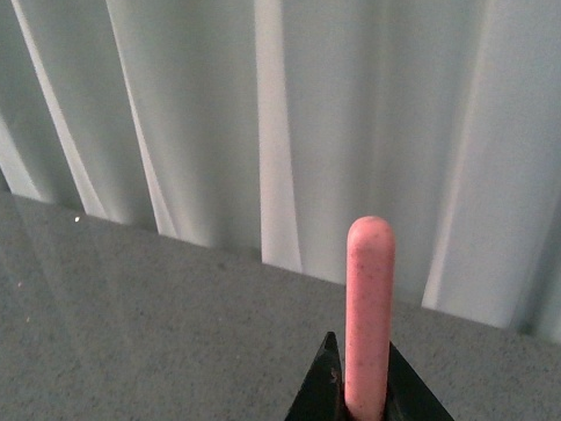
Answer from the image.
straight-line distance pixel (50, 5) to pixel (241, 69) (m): 0.218
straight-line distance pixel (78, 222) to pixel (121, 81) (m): 0.227
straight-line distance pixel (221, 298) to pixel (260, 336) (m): 0.075
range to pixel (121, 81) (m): 0.541
